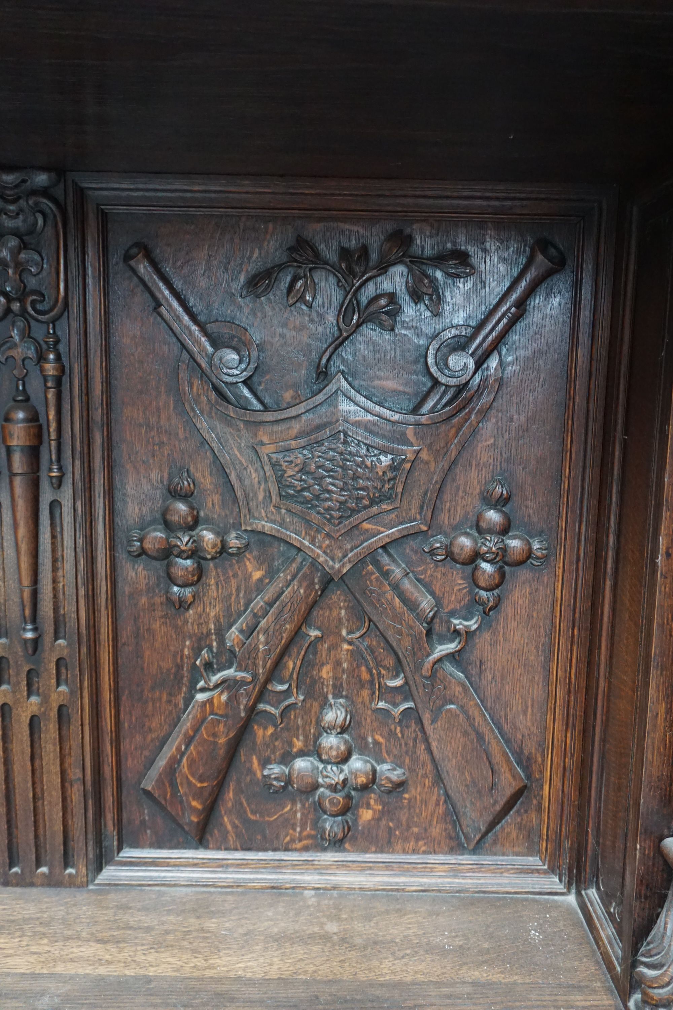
Estimate the physical length of the crossed rifle at 371,588 from the picture. Say it as you would aloud.
forty-seven centimetres
Measure the width of the panel border molding at 571,517 from the image. Say it as you would aloud.
thirty-five centimetres
Can I get the width of the carved rosette at 334,774? Say it as you would aloud.
ten centimetres
How far back from the lens is the carved shield? Say it as you would aloud.
seventy-one centimetres
